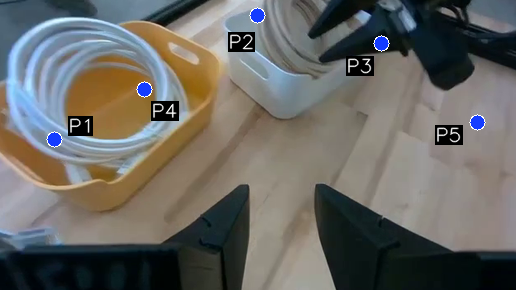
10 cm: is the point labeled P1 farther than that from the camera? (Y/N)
Y
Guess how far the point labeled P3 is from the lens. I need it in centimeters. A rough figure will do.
24
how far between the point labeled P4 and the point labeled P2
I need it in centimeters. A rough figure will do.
18
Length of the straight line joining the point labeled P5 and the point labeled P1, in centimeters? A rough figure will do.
53
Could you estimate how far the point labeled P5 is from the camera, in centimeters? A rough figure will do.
40
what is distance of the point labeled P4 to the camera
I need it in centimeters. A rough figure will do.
36
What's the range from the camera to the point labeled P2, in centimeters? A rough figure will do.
34
